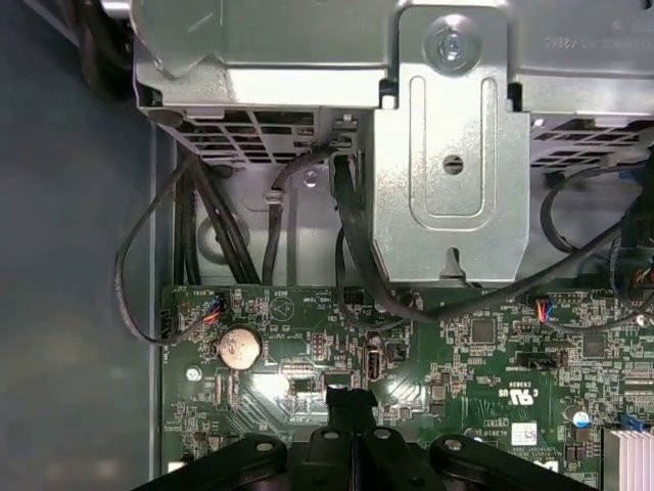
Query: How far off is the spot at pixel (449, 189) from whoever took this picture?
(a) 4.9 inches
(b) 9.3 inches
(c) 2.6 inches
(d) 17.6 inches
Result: a
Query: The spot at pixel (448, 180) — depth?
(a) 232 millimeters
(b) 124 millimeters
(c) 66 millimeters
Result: b
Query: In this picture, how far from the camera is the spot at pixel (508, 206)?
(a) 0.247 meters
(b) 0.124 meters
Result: b
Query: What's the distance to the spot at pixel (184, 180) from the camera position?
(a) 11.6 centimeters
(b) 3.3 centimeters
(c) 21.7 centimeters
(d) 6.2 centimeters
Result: c
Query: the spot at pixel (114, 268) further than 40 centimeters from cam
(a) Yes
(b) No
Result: b
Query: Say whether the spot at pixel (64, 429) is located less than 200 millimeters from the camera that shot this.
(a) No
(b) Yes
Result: b
